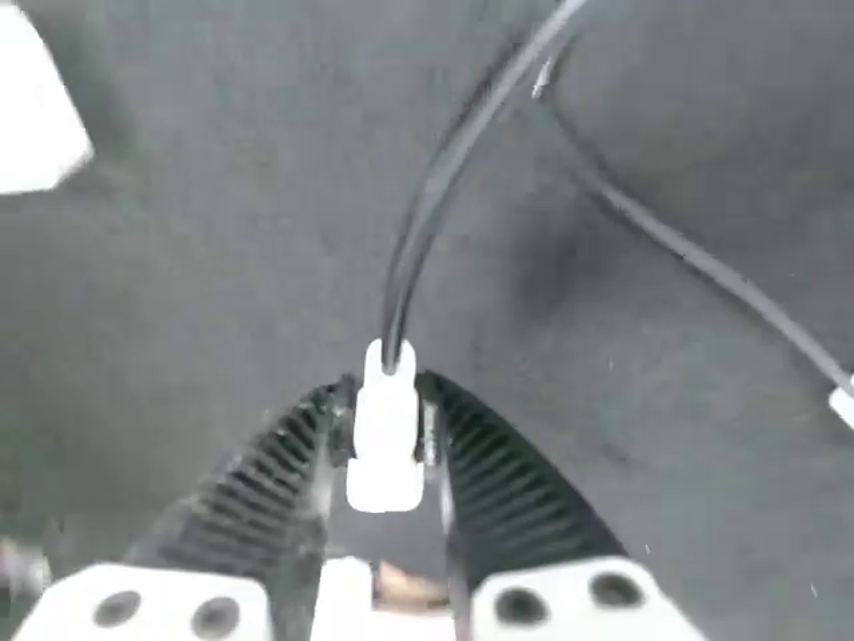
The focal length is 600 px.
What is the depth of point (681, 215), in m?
0.156
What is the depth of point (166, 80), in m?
0.145
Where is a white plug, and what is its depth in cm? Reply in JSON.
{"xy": [383, 473], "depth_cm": 12.3}
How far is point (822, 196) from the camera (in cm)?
15.1
